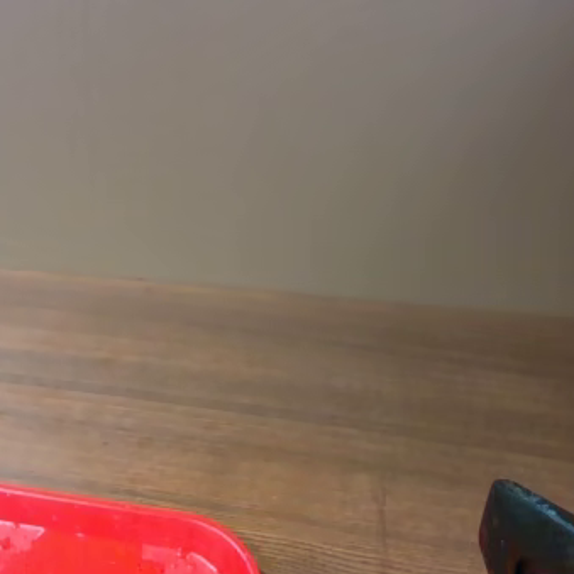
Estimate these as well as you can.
Prompt: Left or right of the gripper: the tray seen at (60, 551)? Answer in a sentence.
Response: That's left.

Prompt: Along the approach direction, how far is the tray past the fingertips? Tell me briefly.
Response: Around 14.2 cm forward.

Prompt: Based on the wrist camera image, which vertical direction must the end effector shift to point directly at the tray? Answer in a sentence.
Response: Move down in the image.

